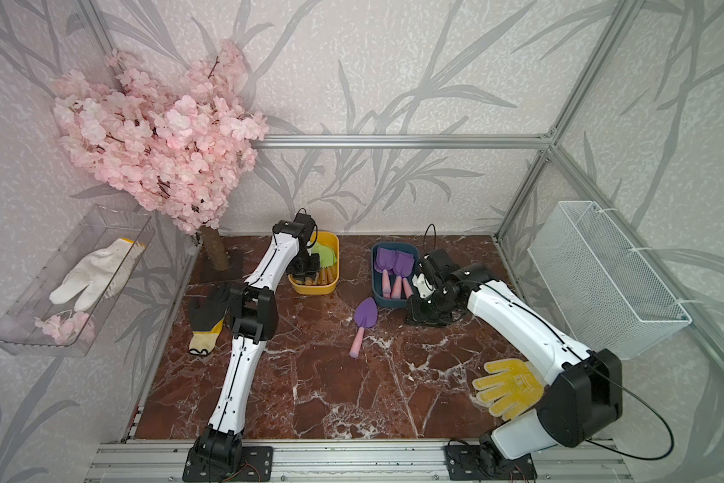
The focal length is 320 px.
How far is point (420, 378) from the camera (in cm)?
88.6
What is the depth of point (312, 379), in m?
0.880
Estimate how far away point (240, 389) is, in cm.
67.5
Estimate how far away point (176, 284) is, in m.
1.149
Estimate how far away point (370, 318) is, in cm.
100.1
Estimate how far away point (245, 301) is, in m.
0.722
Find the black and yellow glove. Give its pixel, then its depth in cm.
(202, 297), 105.7 cm
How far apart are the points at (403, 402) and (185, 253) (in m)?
0.931
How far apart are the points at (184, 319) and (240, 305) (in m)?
0.431
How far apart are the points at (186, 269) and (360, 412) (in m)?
0.802
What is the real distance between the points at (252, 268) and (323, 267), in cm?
25.2
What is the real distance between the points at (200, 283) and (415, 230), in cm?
82.5
